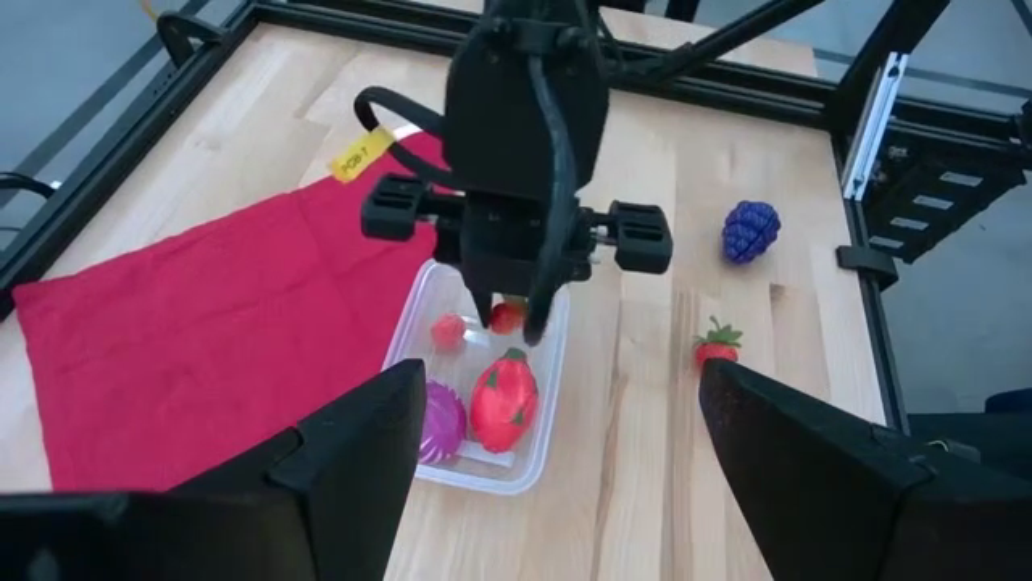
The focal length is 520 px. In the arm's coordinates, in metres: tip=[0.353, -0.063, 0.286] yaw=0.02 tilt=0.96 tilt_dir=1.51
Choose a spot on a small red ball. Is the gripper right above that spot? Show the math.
Small red ball: at (447, 333)
Going straight down, the gripper lands at: (488, 570)
Offset right in the picture ≈ -0.040 m
Offset up in the picture ≈ 0.169 m
Picture right, in the arm's axes = (cos(yaw), sin(yaw)) = (cos(0.02), sin(0.02)) = (1.000, 0.020)
Picture up, in the arm's axes = (-sin(yaw), cos(yaw)) = (-0.020, 1.000)
Move = offset right · picture right + offset up · picture up = -0.040 · (1.000, 0.020) + 0.169 · (-0.020, 1.000) = (-0.043, 0.168) m
Target = tip + move = (0.353, -0.063) + (-0.043, 0.168) = (0.310, 0.105) m
Length of the move = √((-0.043)² + 0.168²) = 0.173 m
Lined up (within 0.02 m)? 0.173 ≥ 0.02, so no
